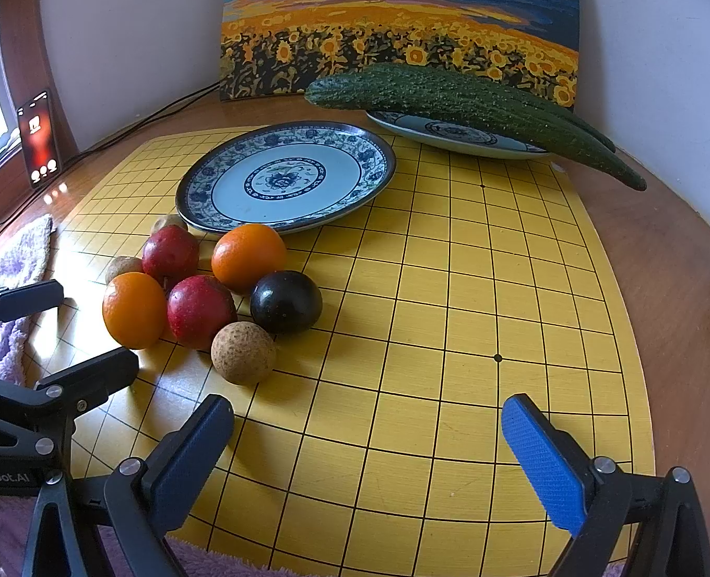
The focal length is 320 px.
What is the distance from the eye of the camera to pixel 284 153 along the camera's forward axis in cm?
23.3

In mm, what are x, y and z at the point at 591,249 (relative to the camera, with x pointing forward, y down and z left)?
(168, -28, -154)

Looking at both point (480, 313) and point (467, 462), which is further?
point (480, 313)

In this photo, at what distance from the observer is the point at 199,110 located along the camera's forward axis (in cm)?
37.5

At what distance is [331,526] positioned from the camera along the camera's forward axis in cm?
8.6

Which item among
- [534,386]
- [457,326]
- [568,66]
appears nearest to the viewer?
[534,386]

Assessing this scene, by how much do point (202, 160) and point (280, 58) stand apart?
24.9cm

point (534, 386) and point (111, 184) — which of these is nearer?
point (534, 386)

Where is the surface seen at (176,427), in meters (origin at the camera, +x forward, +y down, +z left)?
(0.107, 0.055, 0.073)

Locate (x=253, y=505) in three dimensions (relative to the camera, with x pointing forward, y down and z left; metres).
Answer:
(0.090, 0.075, 0.037)

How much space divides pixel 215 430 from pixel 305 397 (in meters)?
0.038

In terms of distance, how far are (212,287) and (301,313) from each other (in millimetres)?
37

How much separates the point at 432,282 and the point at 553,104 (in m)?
0.242

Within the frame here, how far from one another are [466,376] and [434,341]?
0.020m

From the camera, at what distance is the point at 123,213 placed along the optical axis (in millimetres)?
209

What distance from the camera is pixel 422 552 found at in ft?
0.255

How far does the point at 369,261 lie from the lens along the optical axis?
161mm

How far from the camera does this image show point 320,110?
31.9 cm

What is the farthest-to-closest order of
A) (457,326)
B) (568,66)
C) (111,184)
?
(568,66), (111,184), (457,326)

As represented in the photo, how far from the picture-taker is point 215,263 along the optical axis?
13.2 centimetres

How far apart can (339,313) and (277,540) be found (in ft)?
0.316

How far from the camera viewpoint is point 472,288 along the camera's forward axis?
0.149 meters

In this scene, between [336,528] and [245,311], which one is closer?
[336,528]
